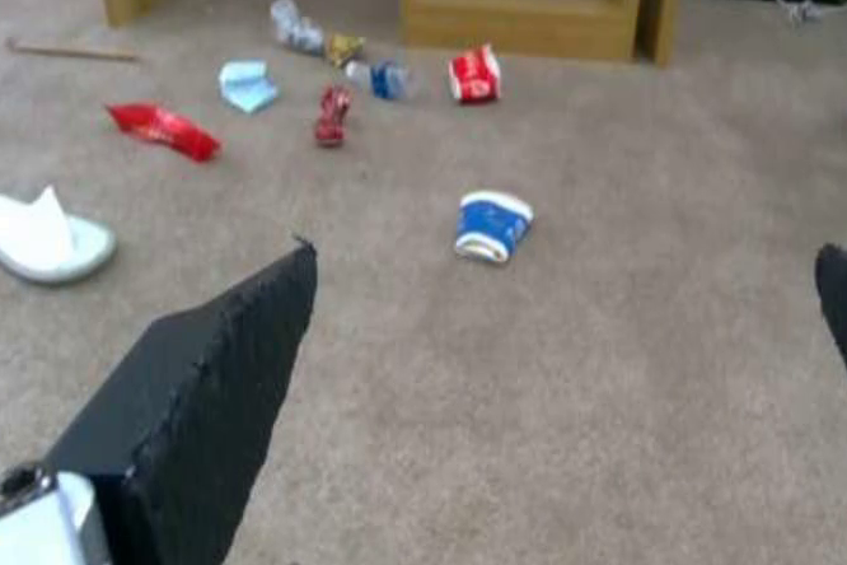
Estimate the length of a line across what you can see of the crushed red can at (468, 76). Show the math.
True span ≈ 10.7 cm
Endpoints: (450, 80), (499, 70)
Apparent span = √((499 - 450)² + (80 - 70)²) = 50 px
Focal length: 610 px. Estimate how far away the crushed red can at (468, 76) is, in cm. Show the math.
Distance from the camera = focal length × true span / apparent span = 610 × 10.7 / 50 = 130.5 cm
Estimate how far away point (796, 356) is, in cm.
81.1
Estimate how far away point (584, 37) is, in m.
1.51
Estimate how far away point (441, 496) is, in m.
0.61
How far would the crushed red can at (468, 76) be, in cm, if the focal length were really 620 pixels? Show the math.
Distance from the camera = focal length × true span / apparent span = 620 × 10.7 / 50 = 132.7 cm
